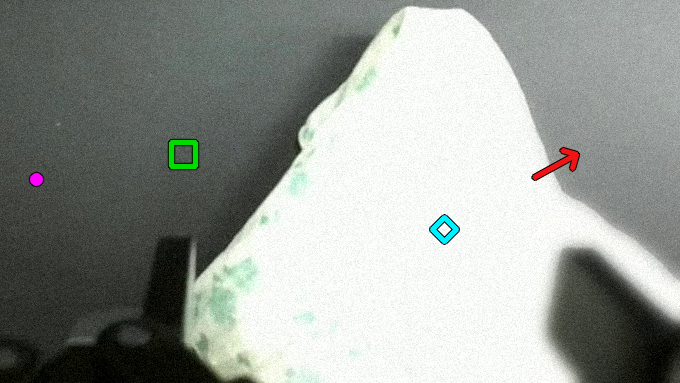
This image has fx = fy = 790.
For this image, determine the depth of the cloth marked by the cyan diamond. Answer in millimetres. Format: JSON {"value_mm": 234}
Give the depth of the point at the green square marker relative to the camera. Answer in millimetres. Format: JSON {"value_mm": 286}
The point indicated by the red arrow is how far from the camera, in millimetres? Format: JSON {"value_mm": 302}
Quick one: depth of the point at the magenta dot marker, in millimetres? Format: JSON {"value_mm": 281}
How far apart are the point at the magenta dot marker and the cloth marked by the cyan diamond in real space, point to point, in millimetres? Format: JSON {"value_mm": 149}
